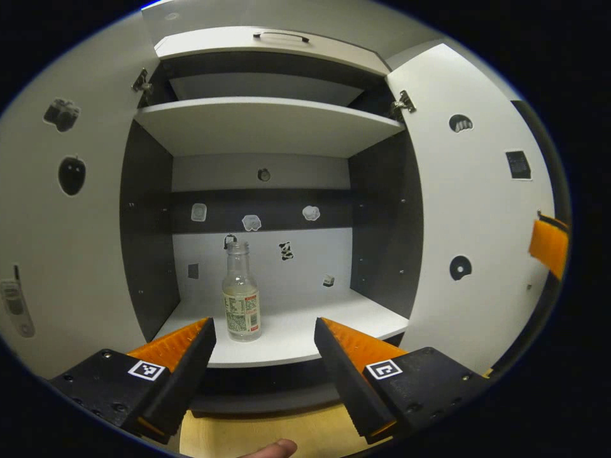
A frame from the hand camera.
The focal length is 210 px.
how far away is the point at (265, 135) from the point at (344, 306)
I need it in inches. 18.5
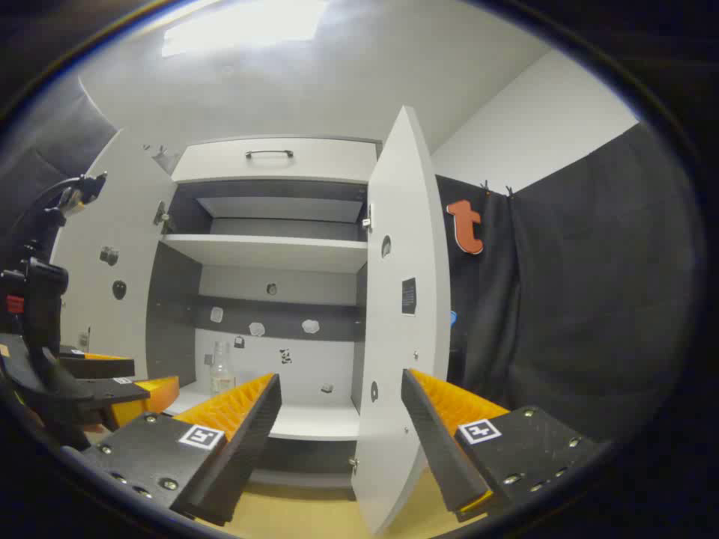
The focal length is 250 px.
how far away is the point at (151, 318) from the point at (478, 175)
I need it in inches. 80.0
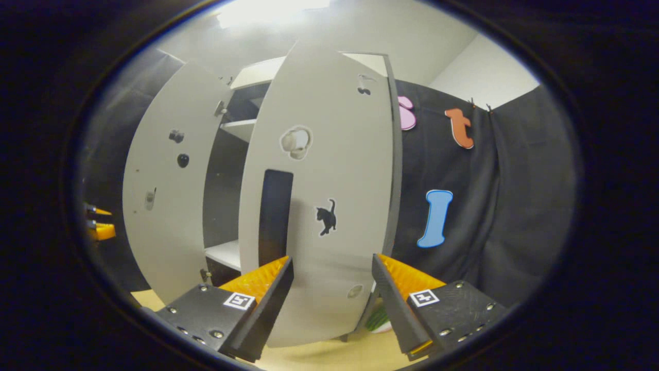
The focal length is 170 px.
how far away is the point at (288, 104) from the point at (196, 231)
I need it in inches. 17.4
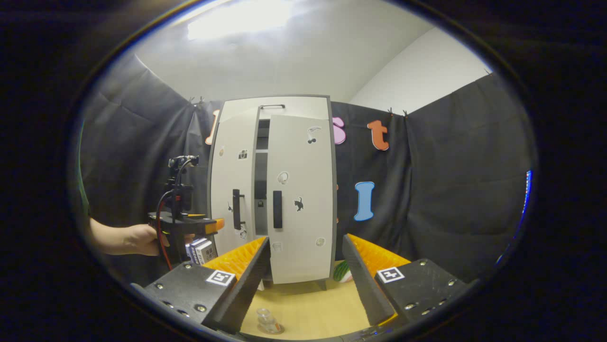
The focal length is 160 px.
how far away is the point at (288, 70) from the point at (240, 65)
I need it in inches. 28.3
